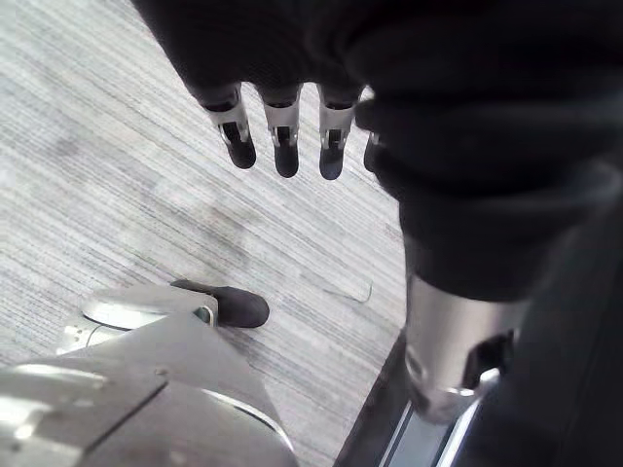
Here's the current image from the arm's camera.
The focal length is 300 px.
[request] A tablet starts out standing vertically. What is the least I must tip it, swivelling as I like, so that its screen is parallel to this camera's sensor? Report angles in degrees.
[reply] 76°.
